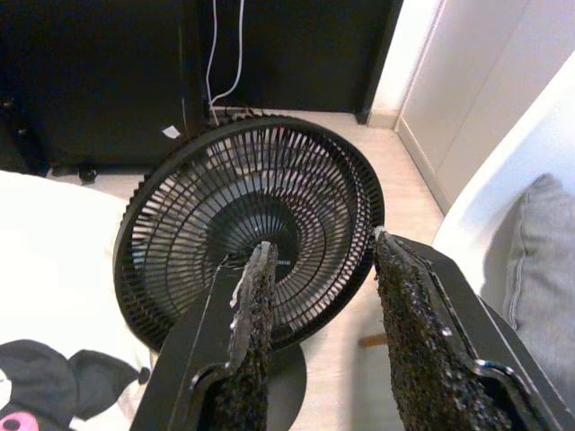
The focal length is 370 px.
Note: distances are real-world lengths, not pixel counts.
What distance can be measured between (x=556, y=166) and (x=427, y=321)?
0.505 metres

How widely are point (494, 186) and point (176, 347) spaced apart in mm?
483

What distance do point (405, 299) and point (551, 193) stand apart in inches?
19.41

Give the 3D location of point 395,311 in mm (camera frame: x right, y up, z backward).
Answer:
(24, -22, -86)

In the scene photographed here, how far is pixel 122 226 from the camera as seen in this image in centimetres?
34.2

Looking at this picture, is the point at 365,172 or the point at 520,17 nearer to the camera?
the point at 365,172

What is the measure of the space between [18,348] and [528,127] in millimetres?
558

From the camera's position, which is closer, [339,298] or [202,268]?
[202,268]

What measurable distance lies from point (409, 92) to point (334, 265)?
110.2 centimetres

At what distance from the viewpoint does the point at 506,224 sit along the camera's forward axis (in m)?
0.492

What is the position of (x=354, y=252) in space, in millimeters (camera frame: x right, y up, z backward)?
(87, -51, -505)

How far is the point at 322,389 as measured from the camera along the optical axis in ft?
2.662

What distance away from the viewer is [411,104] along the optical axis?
54.51 inches

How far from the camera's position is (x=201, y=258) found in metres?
0.407

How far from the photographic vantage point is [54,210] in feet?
1.447

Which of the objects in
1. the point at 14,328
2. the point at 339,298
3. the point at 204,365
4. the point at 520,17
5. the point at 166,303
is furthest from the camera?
the point at 520,17

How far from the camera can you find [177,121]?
1.022 m

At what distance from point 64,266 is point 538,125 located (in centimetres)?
54.5

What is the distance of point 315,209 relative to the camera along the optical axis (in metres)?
0.448

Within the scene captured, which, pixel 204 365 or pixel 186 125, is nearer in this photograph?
pixel 204 365

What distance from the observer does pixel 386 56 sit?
129.2 centimetres

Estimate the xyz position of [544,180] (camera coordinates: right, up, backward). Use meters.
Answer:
(0.322, 0.044, -0.467)

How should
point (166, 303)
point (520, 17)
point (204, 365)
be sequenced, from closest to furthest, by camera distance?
point (204, 365)
point (166, 303)
point (520, 17)
